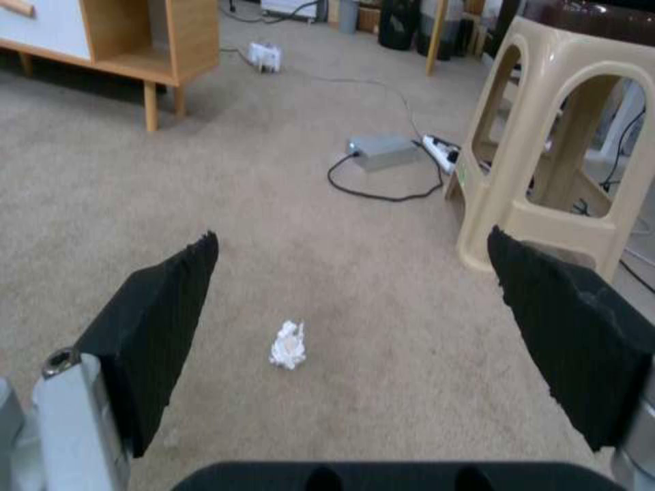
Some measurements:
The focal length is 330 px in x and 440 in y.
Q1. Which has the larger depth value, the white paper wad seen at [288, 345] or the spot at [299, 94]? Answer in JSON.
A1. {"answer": "spot at [299, 94]"}

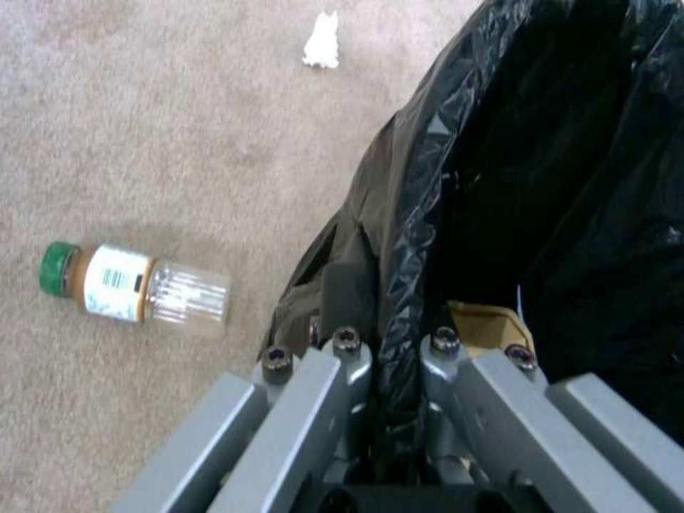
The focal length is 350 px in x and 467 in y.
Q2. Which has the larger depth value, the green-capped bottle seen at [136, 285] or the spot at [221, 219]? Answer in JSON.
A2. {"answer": "spot at [221, 219]"}

